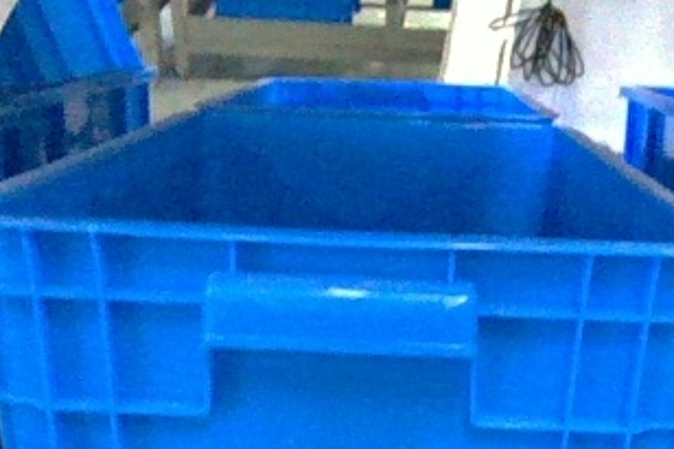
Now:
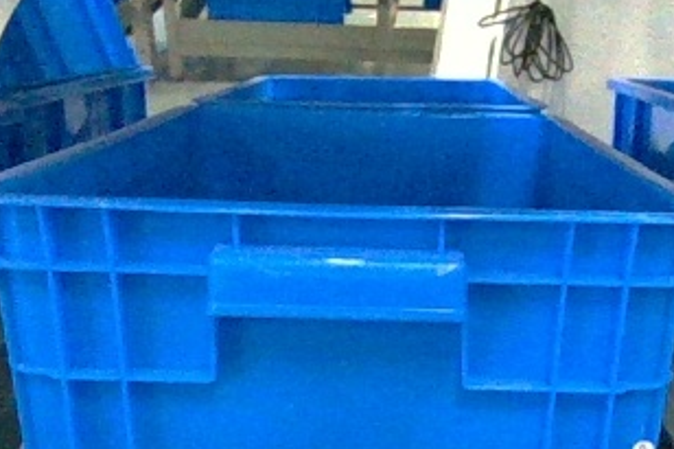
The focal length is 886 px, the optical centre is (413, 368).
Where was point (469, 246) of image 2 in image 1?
[480, 277]
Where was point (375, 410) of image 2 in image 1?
[377, 447]
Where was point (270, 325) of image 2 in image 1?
[267, 356]
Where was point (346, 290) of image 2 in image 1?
[349, 323]
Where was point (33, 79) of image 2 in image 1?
[33, 81]
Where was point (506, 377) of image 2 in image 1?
[517, 415]
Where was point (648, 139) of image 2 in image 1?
[661, 148]
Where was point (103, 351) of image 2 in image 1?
[91, 381]
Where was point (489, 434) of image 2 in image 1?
out of view
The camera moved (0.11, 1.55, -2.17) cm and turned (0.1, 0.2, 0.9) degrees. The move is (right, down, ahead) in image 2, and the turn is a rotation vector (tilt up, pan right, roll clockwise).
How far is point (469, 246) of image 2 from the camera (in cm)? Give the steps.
Match in image 1: (480, 277)
Lens distortion: small
Without the rotation = (480, 277) rotated by (-0.1, -0.2, -0.9) degrees = (475, 278)
Shift in y = 278 - 246 = 32 px
Pixels from centre = 278 - 368 = -90 px
Depth = (focal length * move down - pixels from centre * move ahead) / shift = (886 * 1.55 - (-90) * (-2.17)) / 32 = (1373.3 - 195.3) / 32 = 1178 / 32 = 36.8 cm
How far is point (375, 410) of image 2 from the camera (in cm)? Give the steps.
Match in image 1: (377, 447)
Lens distortion: small
Without the rotation = (377, 447) rotated by (-0.1, -0.2, -0.9) degrees = (375, 449)
Shift in y = 449 - 410 = 39 px
Pixels from centre = 449 - 368 = 81 px
Depth = (focal length * move down - pixels from centre * move ahead) / shift = (886 * 1.55 - 81 * (-2.17)) / 39 = (1373.3 - (-175.77)) / 39 = 1549.07 / 39 = 39.7 cm
